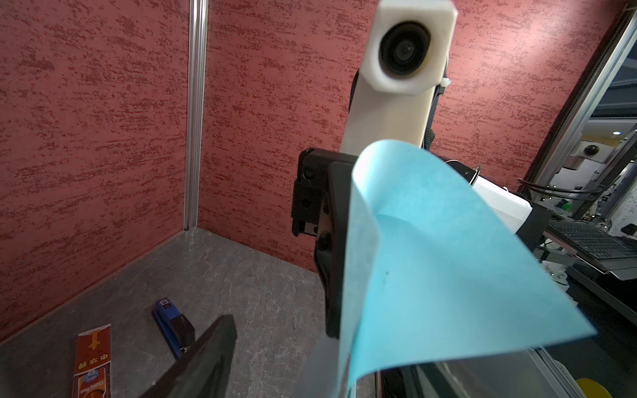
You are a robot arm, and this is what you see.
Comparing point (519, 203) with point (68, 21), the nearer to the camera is point (519, 203).
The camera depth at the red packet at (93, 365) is 40.5 centimeters.
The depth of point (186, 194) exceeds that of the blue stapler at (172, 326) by 34.7 centimeters.
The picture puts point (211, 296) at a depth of 61.4 centimeters.
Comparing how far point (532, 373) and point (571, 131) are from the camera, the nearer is point (571, 131).
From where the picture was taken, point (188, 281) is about 63.8 centimeters away.
